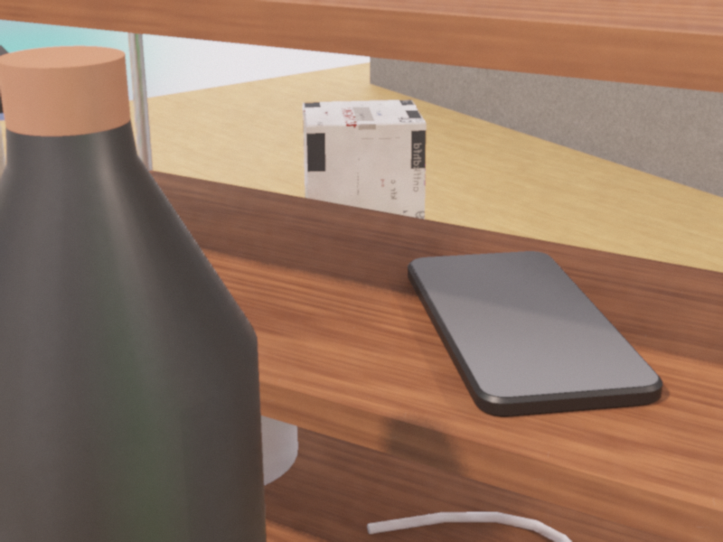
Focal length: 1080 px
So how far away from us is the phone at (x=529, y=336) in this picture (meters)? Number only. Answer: 0.442
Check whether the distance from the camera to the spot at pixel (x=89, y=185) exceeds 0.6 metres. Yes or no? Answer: no
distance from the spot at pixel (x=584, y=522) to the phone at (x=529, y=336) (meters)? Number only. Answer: 0.189
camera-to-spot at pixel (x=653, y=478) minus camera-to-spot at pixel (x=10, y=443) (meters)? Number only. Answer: 0.107
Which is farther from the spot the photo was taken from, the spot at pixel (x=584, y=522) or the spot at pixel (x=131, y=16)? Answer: spot at pixel (x=584, y=522)
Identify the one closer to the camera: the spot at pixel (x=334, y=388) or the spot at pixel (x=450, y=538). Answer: spot at pixel (x=334, y=388)
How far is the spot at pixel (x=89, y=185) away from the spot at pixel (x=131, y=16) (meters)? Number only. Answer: 0.162
